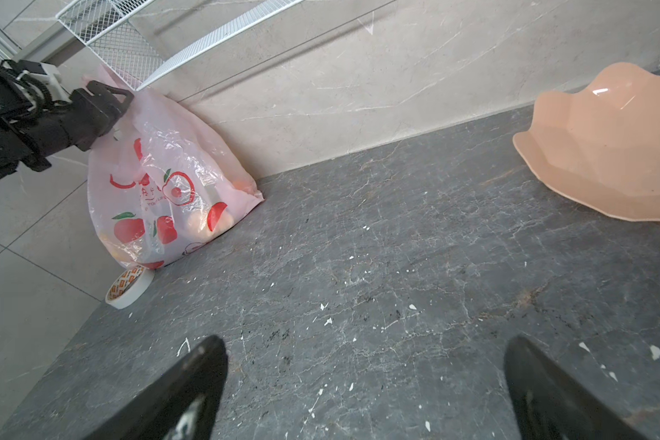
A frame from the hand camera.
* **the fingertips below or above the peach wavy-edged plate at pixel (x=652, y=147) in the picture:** Below.
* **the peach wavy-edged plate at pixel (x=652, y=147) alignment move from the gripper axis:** Right: 35 centimetres, then down: 3 centimetres.
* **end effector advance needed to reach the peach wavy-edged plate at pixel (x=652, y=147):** 27 centimetres.
